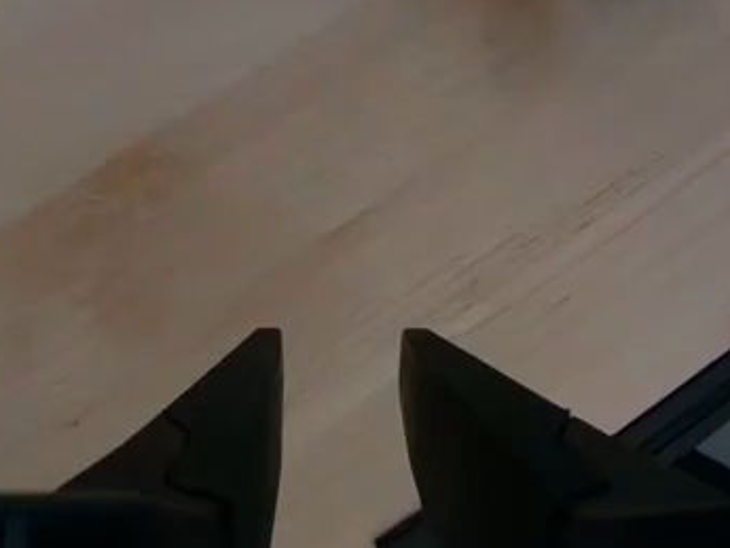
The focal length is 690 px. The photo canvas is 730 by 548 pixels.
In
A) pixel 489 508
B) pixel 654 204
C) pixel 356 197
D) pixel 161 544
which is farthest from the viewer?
pixel 654 204

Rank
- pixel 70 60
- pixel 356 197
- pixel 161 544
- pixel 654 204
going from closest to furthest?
pixel 161 544
pixel 70 60
pixel 356 197
pixel 654 204

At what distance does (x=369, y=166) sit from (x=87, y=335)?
8.7 centimetres

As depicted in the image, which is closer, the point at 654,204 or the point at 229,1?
the point at 229,1

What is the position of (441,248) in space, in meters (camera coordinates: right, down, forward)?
(0.021, -0.007, 0.196)

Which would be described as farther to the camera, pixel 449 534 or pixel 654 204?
pixel 654 204

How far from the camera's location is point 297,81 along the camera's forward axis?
176mm

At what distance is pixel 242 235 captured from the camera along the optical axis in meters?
0.18

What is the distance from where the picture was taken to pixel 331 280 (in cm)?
18.7

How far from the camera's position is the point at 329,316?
18.9 centimetres

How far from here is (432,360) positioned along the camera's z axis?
9.4 cm

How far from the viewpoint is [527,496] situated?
0.07 meters

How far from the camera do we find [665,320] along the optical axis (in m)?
0.22

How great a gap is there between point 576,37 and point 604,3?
1.3cm

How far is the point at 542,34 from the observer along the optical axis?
0.638ft

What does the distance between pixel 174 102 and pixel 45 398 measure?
0.08 meters

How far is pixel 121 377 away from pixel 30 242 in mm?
42

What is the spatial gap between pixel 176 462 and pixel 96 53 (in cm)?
13.0

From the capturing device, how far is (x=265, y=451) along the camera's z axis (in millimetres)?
78

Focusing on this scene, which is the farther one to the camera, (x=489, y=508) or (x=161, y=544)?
(x=489, y=508)

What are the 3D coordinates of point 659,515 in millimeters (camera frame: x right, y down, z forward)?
(20, 16, 49)

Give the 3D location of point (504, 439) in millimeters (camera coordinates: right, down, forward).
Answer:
(14, 17, 72)

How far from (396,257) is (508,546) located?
0.12 meters
